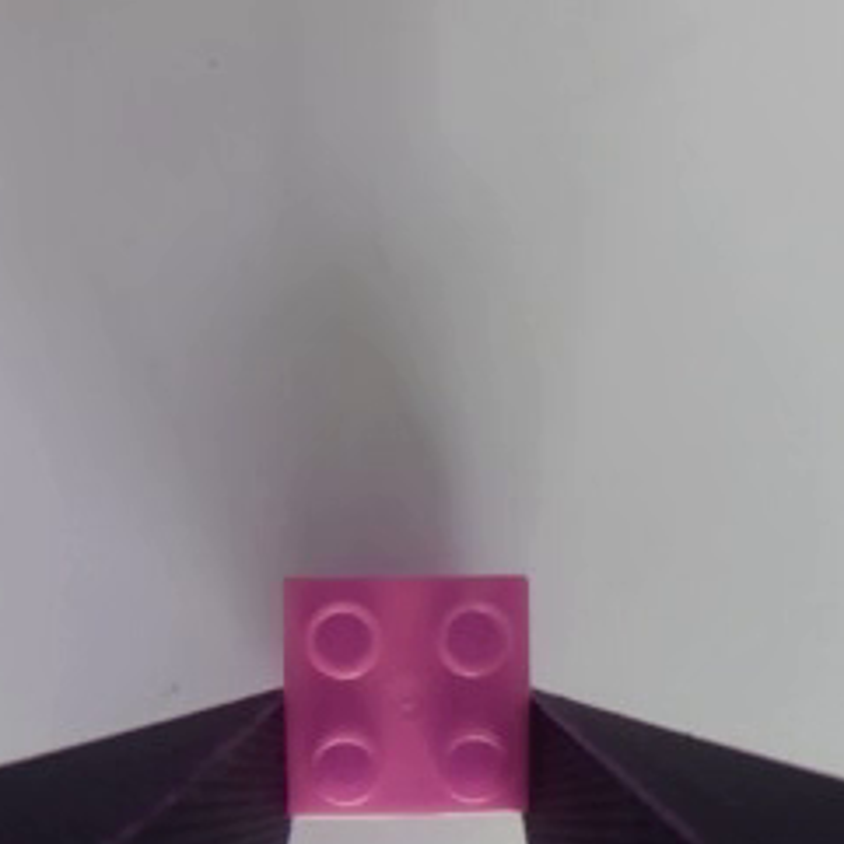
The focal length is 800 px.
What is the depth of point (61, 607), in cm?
12.4
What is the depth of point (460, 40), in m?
0.14
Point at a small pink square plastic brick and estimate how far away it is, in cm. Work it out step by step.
Position in the image: (400, 646)
Edge pixels: (285, 696), (527, 696)
Size in pixels = 527 - 285 = 242 px
Actual size ≈ 3.0 cm
Depth = focal length × actual size / size in pixels = 800 × 3.0 / 242 = 9.9 cm
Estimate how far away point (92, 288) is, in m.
0.13
